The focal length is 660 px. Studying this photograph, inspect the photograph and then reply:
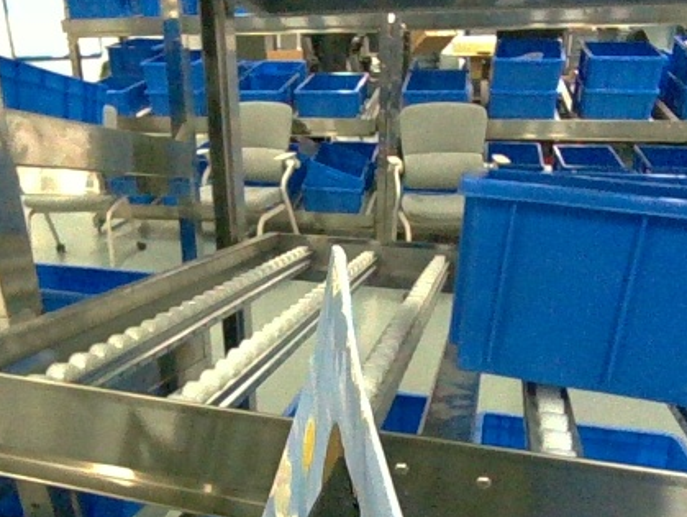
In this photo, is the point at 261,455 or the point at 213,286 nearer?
the point at 261,455

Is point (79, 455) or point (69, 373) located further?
point (69, 373)

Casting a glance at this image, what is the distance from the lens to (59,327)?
2.428 ft

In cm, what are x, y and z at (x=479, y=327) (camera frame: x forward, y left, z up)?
(60.1, -12.2, -6.3)

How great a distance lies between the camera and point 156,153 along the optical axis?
1.181m

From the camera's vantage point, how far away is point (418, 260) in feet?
4.516

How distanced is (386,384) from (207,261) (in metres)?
0.517

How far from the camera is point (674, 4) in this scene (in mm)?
1110

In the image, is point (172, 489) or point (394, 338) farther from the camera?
point (394, 338)

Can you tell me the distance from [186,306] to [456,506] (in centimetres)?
54.9

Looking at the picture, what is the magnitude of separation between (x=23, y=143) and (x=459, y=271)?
1.881 ft

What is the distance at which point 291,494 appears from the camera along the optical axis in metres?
0.134

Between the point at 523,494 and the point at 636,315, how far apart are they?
199 mm

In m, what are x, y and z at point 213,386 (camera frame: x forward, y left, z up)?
(0.639, 0.128, -0.127)

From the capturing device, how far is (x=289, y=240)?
4.700ft

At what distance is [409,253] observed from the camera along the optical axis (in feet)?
4.503

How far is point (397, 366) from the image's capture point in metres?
0.722

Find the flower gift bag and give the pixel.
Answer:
(323, 348)
